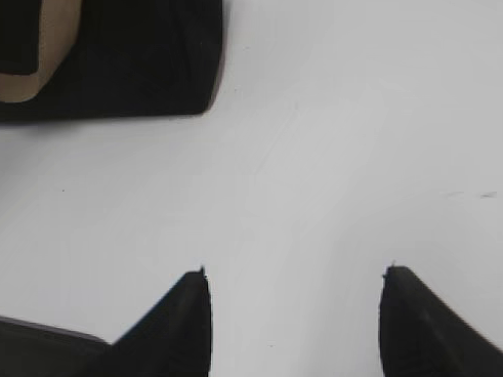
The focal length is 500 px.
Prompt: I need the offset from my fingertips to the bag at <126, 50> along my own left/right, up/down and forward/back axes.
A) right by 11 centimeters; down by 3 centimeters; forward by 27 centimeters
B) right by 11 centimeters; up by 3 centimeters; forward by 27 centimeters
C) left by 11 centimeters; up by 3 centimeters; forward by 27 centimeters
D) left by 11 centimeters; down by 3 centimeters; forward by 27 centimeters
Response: C) left by 11 centimeters; up by 3 centimeters; forward by 27 centimeters

